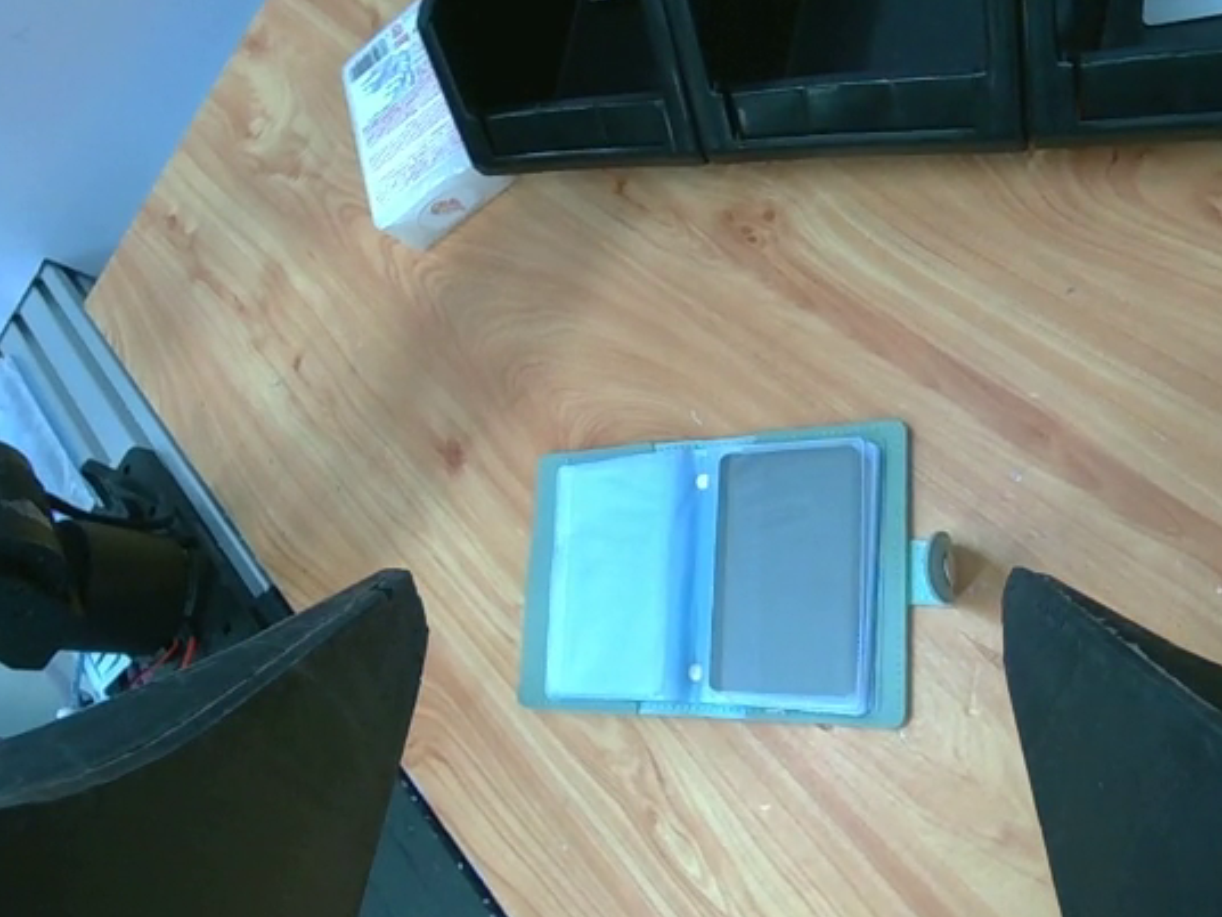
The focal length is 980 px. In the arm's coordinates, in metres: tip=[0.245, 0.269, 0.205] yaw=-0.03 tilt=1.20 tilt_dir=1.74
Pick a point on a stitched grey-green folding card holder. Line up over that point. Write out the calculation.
Stitched grey-green folding card holder: at (778, 594)
Where the gripper would land: (980, 679)
Offset right in the picture ≈ -0.066 m
Offset up in the picture ≈ 0.032 m
Picture right, in the arm's axes = (cos(yaw), sin(yaw)) = (cos(-0.03), sin(-0.03)) = (1.000, -0.030)
Picture up, in the arm's axes = (-sin(yaw), cos(yaw)) = (0.030, 1.000)
Move = offset right × picture right + offset up × picture up = -0.066 × (1.000, -0.030) + 0.032 × (0.030, 1.000) = (-0.065, 0.034) m
Target = tip + move = (0.245, 0.269) + (-0.065, 0.034) = (0.180, 0.303) m
Length of the move = √((-0.065)² + 0.034²) = 0.073 m
Lined up before the move (within 0.02 m)? 0.073 ≥ 0.02, so no
